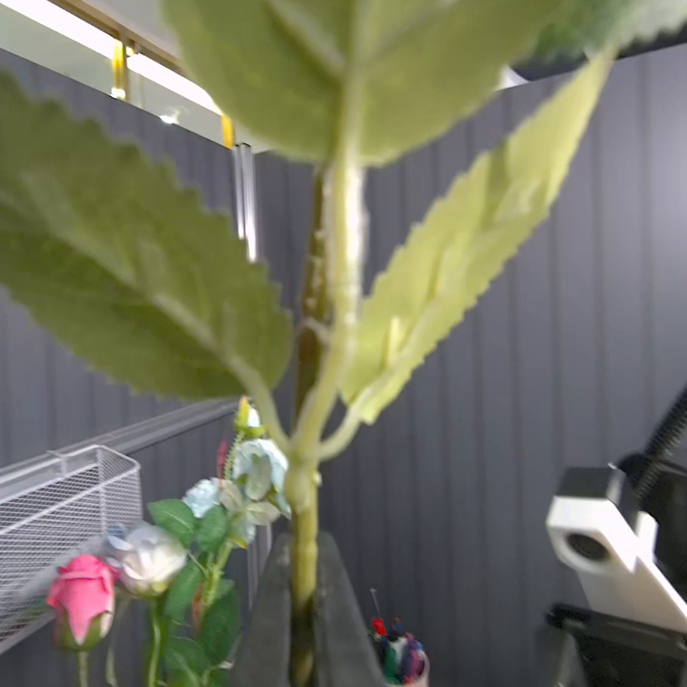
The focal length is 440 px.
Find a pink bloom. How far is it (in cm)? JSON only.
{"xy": [81, 593], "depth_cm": 33.2}
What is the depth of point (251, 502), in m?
0.408
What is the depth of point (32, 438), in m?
0.539
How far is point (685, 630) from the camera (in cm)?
21.9
